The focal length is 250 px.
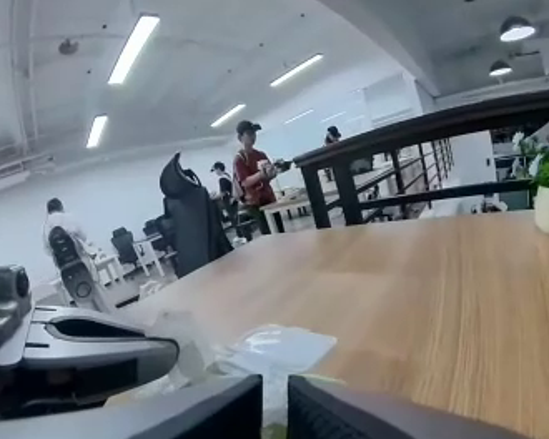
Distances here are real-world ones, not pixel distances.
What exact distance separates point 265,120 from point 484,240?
6.266 metres

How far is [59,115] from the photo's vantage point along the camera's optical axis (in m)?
3.855

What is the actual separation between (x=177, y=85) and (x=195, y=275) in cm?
535.5

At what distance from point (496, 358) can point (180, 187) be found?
115.4cm

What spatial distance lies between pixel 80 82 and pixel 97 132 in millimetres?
994

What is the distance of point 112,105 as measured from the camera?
446.0 cm

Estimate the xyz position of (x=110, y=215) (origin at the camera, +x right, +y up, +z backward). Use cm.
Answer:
(-372.1, 17.8, -516.1)

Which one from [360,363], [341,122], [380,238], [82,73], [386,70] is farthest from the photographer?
[341,122]

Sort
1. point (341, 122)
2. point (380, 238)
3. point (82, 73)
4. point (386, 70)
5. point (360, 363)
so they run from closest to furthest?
point (360, 363) < point (380, 238) < point (82, 73) < point (386, 70) < point (341, 122)

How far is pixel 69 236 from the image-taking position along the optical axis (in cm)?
251.5

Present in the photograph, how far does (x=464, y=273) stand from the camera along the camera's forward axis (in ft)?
0.995

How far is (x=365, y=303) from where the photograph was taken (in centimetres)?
32.1

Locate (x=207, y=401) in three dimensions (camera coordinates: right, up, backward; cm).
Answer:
(-2.3, -6.2, -7.1)

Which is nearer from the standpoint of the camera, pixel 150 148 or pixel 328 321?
pixel 328 321

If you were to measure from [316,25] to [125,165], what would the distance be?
500.4 centimetres

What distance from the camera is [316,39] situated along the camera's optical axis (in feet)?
14.242

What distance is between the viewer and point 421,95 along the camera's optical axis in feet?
14.904

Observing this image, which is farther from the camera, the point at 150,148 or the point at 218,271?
the point at 150,148

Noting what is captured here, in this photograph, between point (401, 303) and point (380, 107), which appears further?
point (380, 107)

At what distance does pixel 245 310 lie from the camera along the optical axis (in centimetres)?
41.4

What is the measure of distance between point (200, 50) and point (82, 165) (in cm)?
353.2

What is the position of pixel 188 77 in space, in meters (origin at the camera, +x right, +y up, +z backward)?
(-1.704, 2.924, -4.729)

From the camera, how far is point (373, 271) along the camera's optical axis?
40.7 centimetres
